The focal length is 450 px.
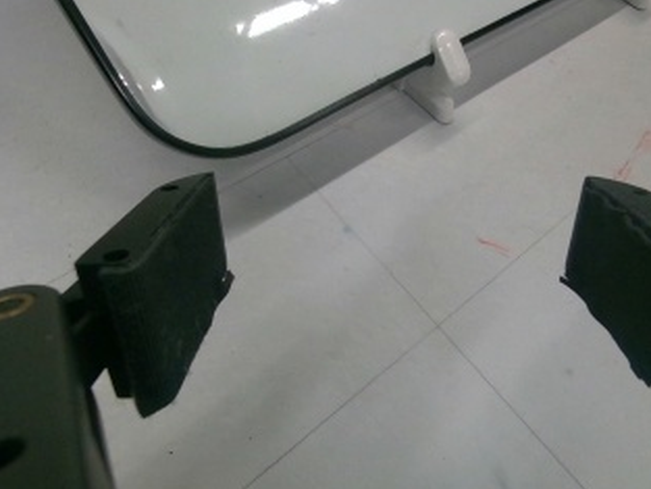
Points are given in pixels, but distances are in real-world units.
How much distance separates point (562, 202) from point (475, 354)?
0.271 feet

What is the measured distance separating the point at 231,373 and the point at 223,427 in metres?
0.016

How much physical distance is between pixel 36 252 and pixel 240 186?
0.240ft

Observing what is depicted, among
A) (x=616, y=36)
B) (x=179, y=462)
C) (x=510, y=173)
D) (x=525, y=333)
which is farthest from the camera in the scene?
(x=616, y=36)

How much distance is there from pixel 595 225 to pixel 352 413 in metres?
0.091

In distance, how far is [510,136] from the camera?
20.3cm

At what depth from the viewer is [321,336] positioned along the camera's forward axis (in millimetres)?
153

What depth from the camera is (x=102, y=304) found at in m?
0.075

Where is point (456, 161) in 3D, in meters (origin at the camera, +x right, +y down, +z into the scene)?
(0.058, -0.037, 0.194)

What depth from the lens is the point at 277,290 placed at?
0.161 metres

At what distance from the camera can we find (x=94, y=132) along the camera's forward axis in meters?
0.193

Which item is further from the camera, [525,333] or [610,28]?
[610,28]

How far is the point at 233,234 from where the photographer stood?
17.2 cm

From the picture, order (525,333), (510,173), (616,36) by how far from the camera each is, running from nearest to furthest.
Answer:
(525,333), (510,173), (616,36)

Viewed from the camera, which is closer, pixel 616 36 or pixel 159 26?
pixel 159 26

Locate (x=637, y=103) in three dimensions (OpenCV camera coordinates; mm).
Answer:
(162, -74, 218)

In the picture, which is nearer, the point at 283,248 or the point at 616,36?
the point at 283,248

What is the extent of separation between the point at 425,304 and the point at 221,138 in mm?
90

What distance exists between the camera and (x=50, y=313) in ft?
0.231

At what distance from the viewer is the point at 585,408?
14.3cm

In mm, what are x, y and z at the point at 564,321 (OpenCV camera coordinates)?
(88, 28, 158)

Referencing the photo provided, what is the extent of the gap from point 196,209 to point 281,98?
7.7 cm

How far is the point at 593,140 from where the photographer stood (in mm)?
204
